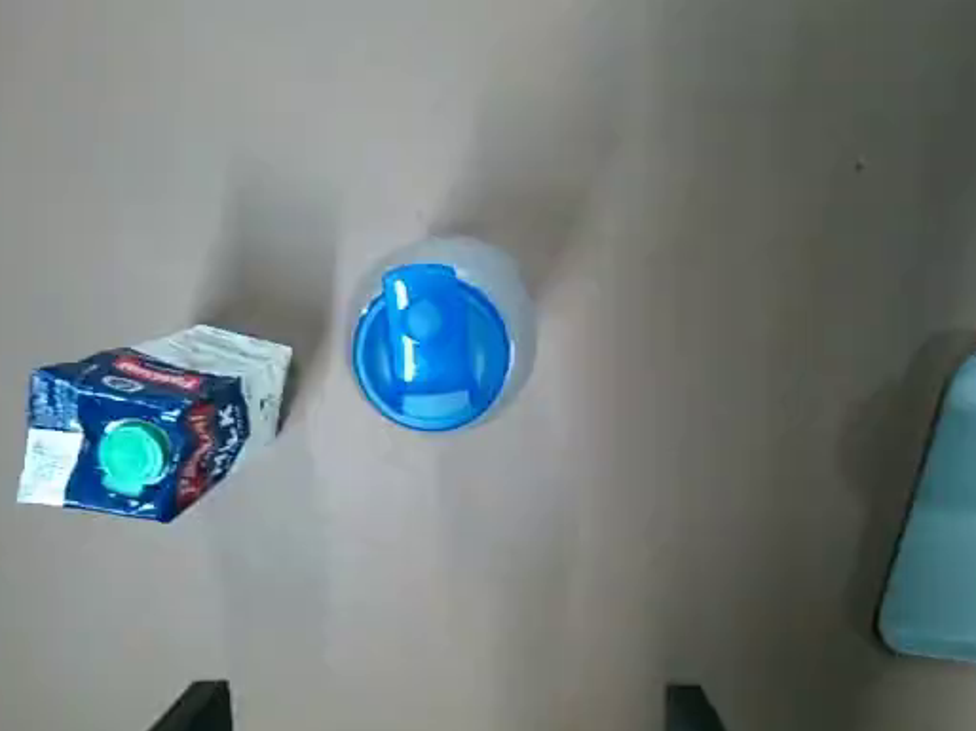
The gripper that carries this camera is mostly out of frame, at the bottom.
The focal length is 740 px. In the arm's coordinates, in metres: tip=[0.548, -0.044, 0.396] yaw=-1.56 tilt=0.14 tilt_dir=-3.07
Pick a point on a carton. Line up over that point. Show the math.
Carton: at (158, 449)
Where the gripper would land: (484, 384)
Gap right in the picture ≈ -0.155 m
Gap up in the picture ≈ 0.002 m
Picture right, in the arm's axes = (cos(yaw), sin(yaw)) = (cos(-1.56), sin(-1.56)) = (0.011, -1.000)
Picture up, in the arm's axes = (-sin(yaw), cos(yaw)) = (1.000, 0.011)
Move = gap right × picture right + gap up × picture up = -0.155 × (0.011, -1.000) + 0.002 × (1.000, 0.011) = (0.000, 0.155) m
Target = tip + move = (0.548, -0.044) + (0.000, 0.155) = (0.548, 0.111) m
Length of the move = √(0.000² + 0.155²) = 0.155 m
Lined up before moving (within 0.02 m)? 0.155 ≥ 0.02, so no
